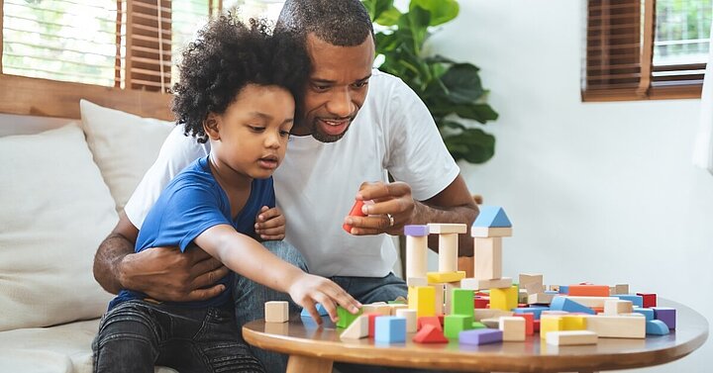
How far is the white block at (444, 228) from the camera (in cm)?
130.0
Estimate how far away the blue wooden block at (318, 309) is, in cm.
128.3
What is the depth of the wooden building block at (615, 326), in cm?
114.2
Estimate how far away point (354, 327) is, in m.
1.087
